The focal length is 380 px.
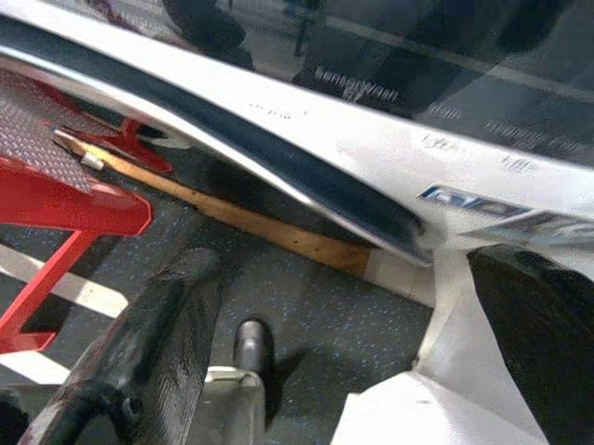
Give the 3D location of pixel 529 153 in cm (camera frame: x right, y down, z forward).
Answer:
(6.7, -1.9, 10.8)

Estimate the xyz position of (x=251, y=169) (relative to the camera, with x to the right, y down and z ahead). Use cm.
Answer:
(-1.8, -2.0, 15.2)

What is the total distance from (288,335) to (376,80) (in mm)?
609

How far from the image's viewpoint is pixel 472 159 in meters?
0.120

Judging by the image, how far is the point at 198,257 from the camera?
0.287ft

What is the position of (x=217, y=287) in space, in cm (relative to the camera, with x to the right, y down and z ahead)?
(-2.0, 1.7, 9.2)

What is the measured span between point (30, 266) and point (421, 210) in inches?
29.65

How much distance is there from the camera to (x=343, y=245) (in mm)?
716

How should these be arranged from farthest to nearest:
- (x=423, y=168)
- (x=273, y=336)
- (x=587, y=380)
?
1. (x=273, y=336)
2. (x=423, y=168)
3. (x=587, y=380)

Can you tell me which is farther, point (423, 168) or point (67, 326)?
point (67, 326)

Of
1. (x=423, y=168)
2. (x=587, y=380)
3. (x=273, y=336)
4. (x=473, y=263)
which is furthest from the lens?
(x=273, y=336)

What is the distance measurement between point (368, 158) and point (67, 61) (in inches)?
4.68

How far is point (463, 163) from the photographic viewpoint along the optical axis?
0.410 ft

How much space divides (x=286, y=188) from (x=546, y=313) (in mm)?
105

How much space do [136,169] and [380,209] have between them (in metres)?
0.642

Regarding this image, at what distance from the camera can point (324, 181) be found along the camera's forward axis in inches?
6.54

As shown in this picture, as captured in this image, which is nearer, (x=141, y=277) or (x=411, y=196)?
(x=411, y=196)

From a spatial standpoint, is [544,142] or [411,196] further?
[411,196]

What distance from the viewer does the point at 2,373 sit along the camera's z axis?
671mm

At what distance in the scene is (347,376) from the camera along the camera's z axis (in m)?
0.647

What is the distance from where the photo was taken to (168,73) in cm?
12.9

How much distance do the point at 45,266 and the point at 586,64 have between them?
2.093 feet

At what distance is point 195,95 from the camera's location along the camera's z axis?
0.137 metres
